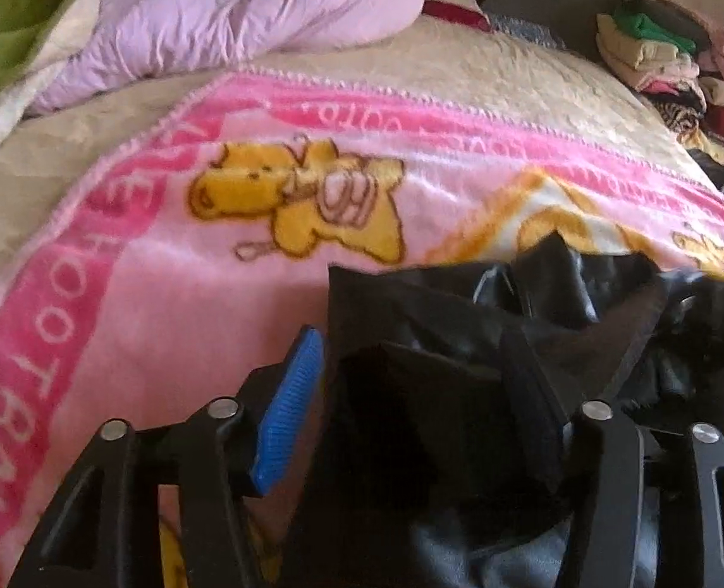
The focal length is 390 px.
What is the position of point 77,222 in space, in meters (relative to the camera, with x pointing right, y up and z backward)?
(-0.267, 0.054, -0.288)

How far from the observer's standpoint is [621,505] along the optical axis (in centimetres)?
4.7

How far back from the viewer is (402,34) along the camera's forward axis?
0.933 meters

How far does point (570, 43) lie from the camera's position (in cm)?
138.9

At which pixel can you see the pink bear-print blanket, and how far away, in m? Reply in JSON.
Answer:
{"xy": [156, 293], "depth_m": 0.253}

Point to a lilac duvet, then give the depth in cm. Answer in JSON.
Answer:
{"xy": [257, 8], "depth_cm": 55.0}

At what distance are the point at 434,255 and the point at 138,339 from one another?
24.5 cm

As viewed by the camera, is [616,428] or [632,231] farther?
[632,231]

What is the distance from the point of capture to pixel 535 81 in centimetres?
83.9

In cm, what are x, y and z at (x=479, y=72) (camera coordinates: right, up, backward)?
(27.4, 52.7, -79.5)

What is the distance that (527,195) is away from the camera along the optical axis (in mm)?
408

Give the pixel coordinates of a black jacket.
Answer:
(461,406)

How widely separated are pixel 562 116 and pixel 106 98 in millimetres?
897

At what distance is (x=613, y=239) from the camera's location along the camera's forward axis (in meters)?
0.372

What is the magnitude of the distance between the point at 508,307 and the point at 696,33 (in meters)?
1.780

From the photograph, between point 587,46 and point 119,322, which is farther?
point 587,46

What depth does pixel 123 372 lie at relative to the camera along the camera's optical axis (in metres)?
0.214

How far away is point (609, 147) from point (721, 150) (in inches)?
46.85

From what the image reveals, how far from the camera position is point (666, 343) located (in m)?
0.251
